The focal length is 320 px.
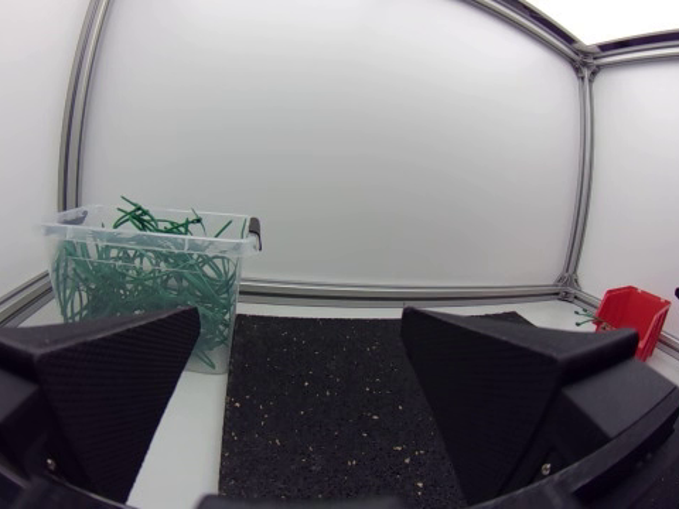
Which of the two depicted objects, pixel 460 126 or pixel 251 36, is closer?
pixel 251 36

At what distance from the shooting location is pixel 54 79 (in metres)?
0.332

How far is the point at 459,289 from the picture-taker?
72.9cm

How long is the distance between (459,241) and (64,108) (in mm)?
898

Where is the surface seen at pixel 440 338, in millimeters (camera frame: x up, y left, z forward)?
(-26, -32, 94)

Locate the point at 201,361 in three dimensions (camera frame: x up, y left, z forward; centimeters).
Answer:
(-13.2, 16.1, 34.5)

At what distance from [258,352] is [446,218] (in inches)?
19.98

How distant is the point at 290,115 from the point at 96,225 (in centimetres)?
40.1

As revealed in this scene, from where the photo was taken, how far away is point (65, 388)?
41 mm

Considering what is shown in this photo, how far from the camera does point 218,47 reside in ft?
1.601

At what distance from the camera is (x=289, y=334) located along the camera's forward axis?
0.469 meters

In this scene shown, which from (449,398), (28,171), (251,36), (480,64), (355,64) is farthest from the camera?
(480,64)

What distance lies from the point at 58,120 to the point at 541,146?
3.748ft

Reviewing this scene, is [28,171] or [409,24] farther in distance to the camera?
[409,24]

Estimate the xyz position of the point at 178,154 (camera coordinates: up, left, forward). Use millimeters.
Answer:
(186, 299, 527)

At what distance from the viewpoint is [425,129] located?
63.6 cm

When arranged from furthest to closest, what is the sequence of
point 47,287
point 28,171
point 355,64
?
1. point 355,64
2. point 47,287
3. point 28,171

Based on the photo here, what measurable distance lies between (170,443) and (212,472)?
0.055 metres

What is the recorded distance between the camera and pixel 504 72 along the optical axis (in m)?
0.651

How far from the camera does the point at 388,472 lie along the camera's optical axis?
236 millimetres

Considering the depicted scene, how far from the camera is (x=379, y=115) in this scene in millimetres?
605

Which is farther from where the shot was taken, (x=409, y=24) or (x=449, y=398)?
(x=409, y=24)

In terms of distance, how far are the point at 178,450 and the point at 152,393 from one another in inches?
8.65
